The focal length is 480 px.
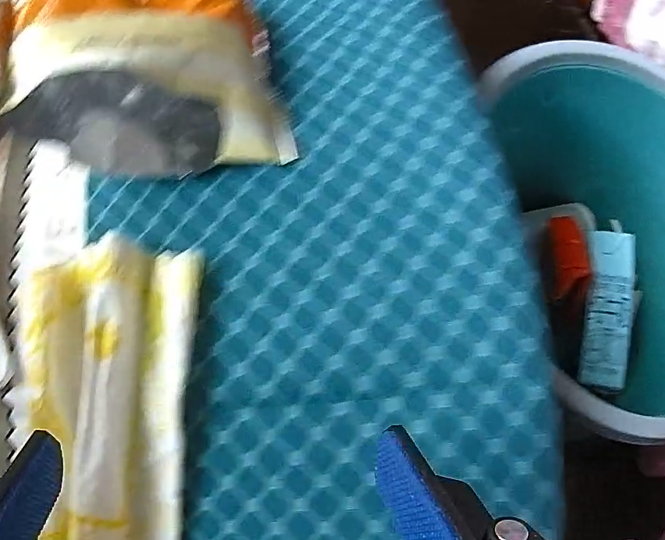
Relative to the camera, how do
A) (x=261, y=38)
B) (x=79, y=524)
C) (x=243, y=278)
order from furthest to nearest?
1. (x=261, y=38)
2. (x=243, y=278)
3. (x=79, y=524)

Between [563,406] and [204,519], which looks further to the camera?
[563,406]

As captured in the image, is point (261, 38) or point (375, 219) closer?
point (375, 219)

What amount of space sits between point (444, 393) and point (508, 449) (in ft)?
0.098

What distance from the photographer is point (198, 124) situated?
181 mm

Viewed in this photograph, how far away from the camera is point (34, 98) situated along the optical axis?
15.3 centimetres

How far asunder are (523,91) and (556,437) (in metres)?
0.211

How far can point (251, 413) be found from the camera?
0.531ft

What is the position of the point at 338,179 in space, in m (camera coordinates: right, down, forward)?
(0.003, -0.036, 0.189)

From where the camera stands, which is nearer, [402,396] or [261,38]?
[402,396]

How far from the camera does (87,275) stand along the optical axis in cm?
17.0

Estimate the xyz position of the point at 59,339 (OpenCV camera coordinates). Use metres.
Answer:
(-0.103, 0.026, 0.160)

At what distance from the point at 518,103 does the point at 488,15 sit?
779 mm

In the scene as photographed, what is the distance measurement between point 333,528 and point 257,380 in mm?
59

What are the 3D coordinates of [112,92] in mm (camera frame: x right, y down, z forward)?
(-81, -71, 163)

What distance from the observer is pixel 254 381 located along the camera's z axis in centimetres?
16.5

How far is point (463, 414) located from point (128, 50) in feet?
0.587

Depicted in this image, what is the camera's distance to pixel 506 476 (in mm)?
144

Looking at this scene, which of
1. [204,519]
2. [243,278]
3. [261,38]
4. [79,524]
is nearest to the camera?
[79,524]

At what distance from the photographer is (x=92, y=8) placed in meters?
0.169

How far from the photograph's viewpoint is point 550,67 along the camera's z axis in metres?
0.266

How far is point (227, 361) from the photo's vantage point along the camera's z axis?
0.554ft

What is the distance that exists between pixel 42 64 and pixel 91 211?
7.4cm
